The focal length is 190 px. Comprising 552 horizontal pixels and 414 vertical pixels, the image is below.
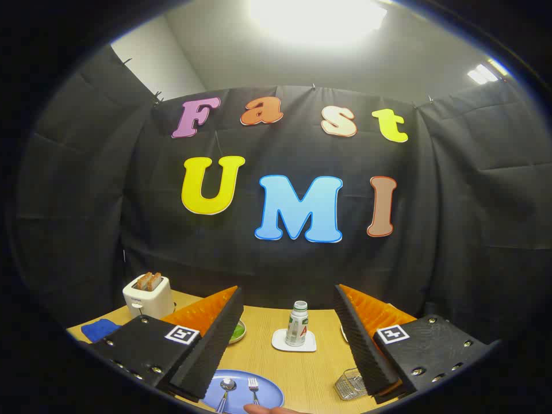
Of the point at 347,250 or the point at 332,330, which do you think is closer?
the point at 332,330

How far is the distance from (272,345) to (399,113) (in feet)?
4.435

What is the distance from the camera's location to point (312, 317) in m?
0.621

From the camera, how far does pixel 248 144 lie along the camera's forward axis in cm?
82.1

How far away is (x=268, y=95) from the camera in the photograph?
860 millimetres

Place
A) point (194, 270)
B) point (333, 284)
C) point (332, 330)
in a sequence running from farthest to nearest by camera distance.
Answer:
point (194, 270) > point (333, 284) > point (332, 330)

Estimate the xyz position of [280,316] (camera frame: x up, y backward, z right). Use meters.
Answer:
(-0.495, -0.629, 0.007)

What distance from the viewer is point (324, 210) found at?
2.410 feet

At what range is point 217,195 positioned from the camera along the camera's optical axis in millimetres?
800

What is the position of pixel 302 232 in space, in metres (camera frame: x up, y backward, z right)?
(-0.116, -0.736, 0.105)

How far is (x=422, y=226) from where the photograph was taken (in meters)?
0.656

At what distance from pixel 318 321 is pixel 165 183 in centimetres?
100.5

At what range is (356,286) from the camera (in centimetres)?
68.0

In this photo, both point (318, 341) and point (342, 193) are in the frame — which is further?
point (342, 193)

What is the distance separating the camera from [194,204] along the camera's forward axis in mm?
806

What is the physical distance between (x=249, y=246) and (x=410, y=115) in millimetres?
1192

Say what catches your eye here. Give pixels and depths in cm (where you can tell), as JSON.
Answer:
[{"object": "silver spoon", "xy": [227, 388]}, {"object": "round blue plate", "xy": [271, 390]}, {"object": "white bottle", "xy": [297, 324], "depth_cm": 41.8}]

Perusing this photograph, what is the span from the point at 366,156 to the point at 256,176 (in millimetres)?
500
